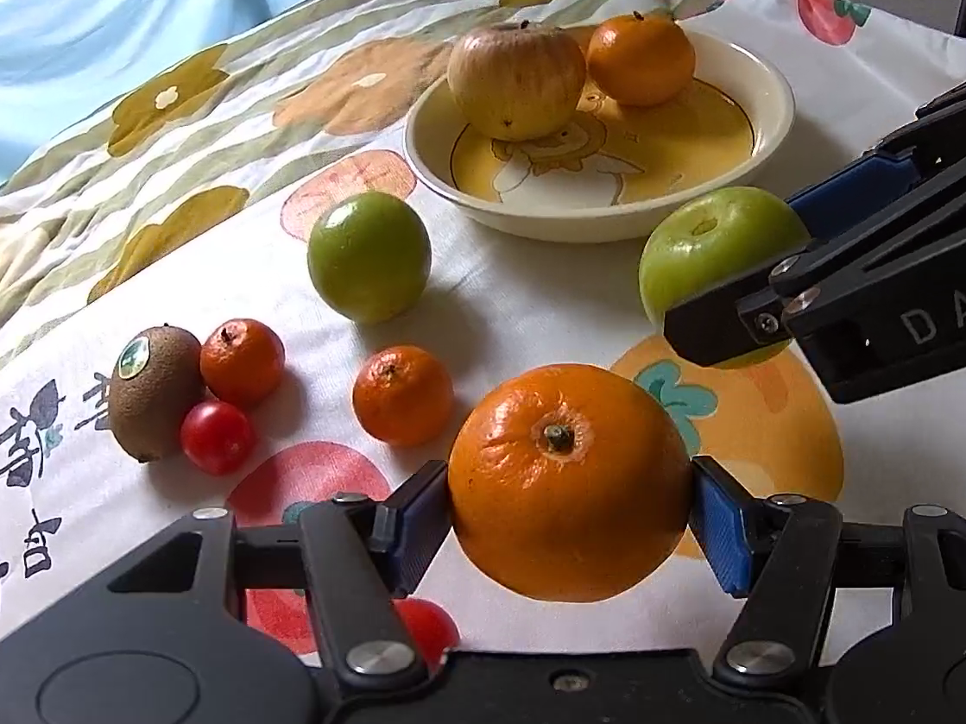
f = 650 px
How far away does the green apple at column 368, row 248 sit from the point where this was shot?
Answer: Estimated at 249 mm.
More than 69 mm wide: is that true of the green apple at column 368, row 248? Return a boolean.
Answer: false
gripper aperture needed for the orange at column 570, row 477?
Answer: 53 mm wide.
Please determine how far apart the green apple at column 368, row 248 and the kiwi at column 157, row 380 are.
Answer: It's about 107 mm.
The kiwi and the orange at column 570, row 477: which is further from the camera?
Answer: The kiwi sits farther back.
